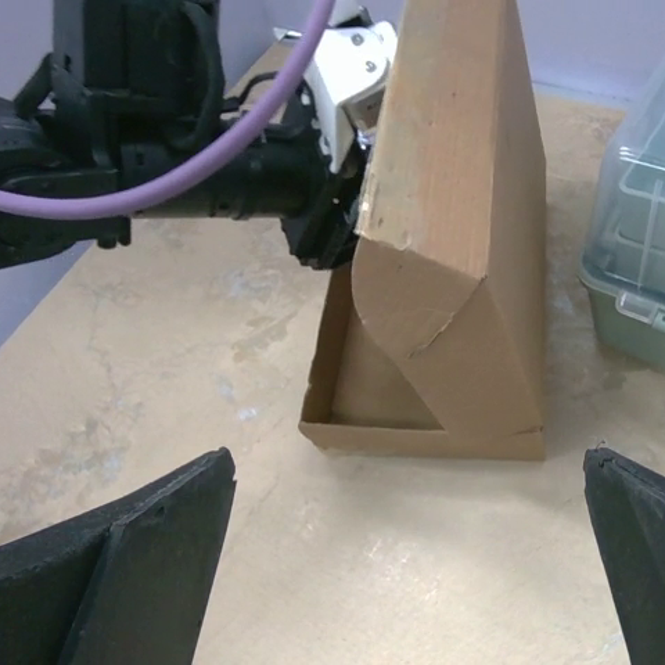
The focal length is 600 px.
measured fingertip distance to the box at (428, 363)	15.2 centimeters
